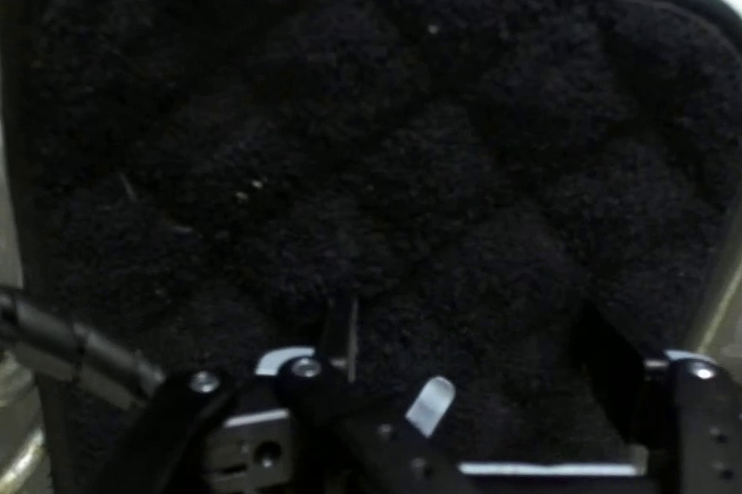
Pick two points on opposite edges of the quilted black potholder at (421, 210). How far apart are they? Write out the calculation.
Actual size ≈ 17.2 cm
Endpoints: (14, 210), (735, 210)
Size in pixels = 735 − 14 = 721 px
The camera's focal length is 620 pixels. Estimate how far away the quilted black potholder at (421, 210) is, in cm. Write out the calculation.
Distance = focal length × actual size ÷ size in pixels = 620 × 17.2 ÷ 721 = 14.8 cm
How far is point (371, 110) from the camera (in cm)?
13.5
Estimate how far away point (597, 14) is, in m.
0.14
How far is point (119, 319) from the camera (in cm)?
15.6
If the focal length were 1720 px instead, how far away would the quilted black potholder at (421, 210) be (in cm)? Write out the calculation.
Distance = focal length × actual size ÷ size in pixels = 1720 × 17.2 ÷ 721 = 41.0 cm
